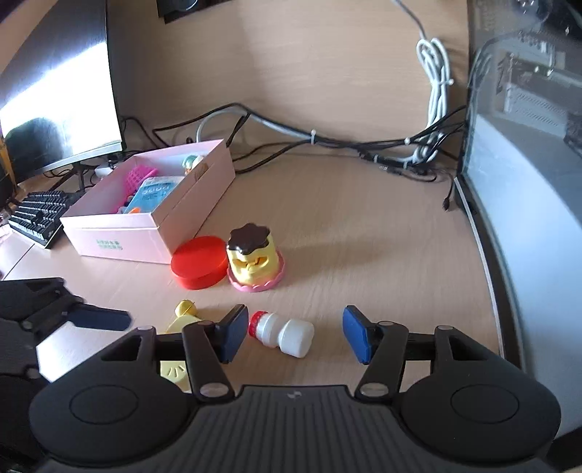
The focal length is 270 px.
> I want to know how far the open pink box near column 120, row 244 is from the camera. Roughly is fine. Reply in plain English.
It's about 26 cm away.
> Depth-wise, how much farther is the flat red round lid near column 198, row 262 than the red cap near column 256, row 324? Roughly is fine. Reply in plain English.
My estimate is 6 cm.
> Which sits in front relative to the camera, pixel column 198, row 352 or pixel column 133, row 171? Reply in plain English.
Closer: pixel column 198, row 352
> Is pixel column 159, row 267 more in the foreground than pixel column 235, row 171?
Yes
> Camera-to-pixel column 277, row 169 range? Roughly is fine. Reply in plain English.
That's 41 cm.
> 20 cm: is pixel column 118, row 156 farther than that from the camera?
Yes
